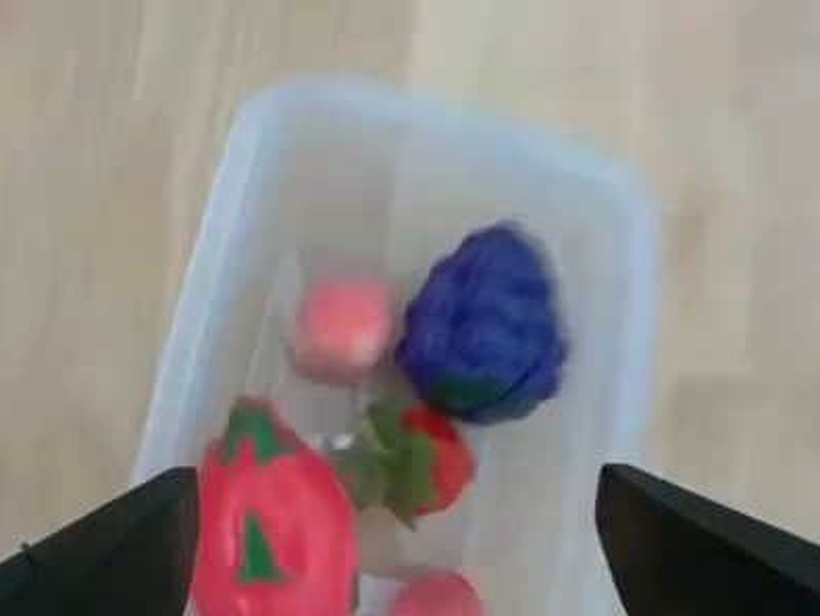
> If the pink fruit at <438, 612> is towed to the left on screen, is it being pulled toward the large red fruit at <275, 554>? Answer in JSON.
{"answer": "yes"}
> To drag a selection box from the center of the large red fruit at <275, 554> to the center of the pink ball at <344, 319> in top-origin pixel coordinates, would the y displacement be positive or negative? Answer in JSON.
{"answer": "negative"}
> With x increasing rightward in the image, would sorting the list [the large red fruit at <275, 554>, the pink fruit at <438, 612>] by ascending x leave it unchanged? Answer in JSON.
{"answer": "yes"}
> If a horizontal line swept up the image from its bottom edge, which would it touch first, the pink ball at <344, 319> or the large red fruit at <275, 554>? Answer in JSON.
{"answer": "the large red fruit"}
